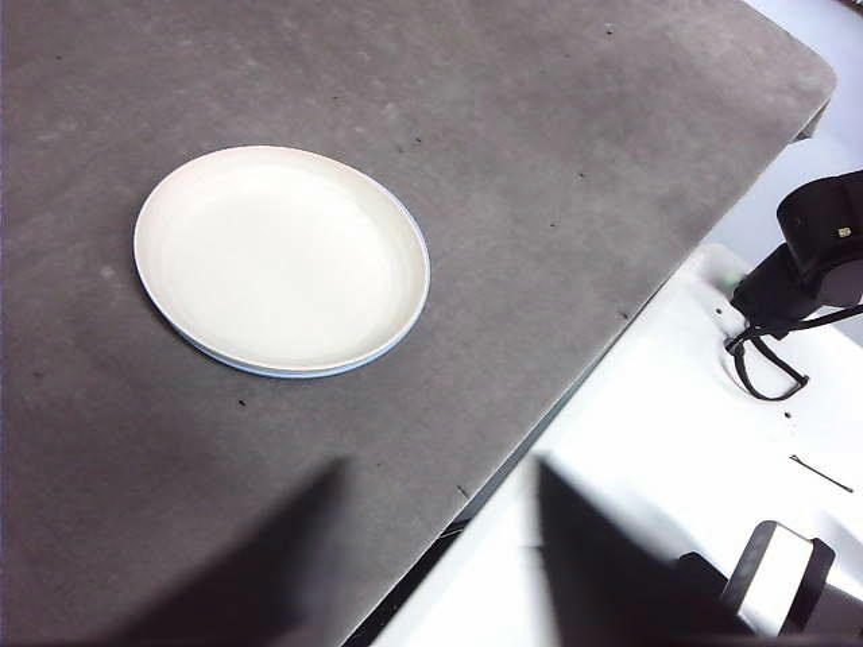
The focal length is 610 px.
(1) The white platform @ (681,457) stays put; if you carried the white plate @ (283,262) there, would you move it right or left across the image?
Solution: Right.
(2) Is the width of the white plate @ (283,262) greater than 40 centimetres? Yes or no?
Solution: No.
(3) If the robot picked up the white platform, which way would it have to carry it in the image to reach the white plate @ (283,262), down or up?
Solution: Up.
